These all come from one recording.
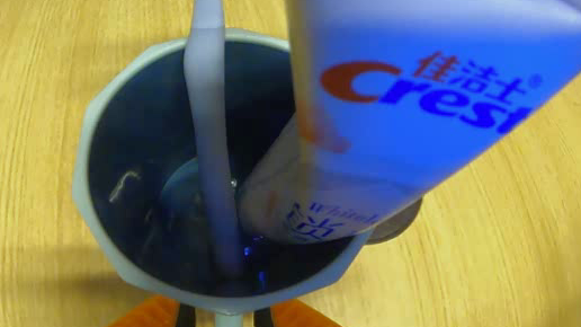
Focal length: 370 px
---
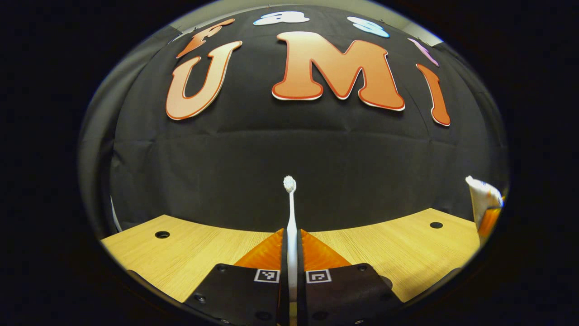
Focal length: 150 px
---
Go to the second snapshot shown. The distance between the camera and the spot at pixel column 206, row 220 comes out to 39.8 cm.
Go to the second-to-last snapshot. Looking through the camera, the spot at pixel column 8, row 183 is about 20.2 cm away.
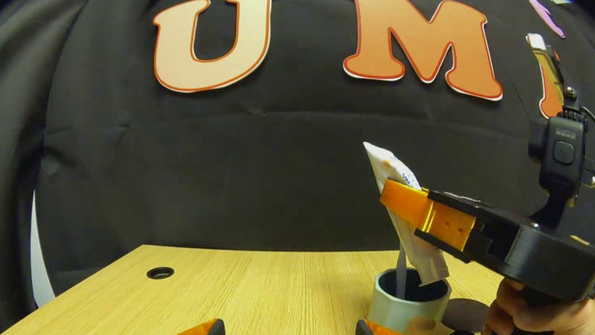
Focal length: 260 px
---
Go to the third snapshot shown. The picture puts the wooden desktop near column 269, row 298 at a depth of 35.4 cm.
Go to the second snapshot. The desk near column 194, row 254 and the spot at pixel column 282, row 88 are 53.6 cm apart.
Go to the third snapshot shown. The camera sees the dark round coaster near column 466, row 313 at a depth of 26.8 cm.
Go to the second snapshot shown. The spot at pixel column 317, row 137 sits 34.7 cm from the camera.
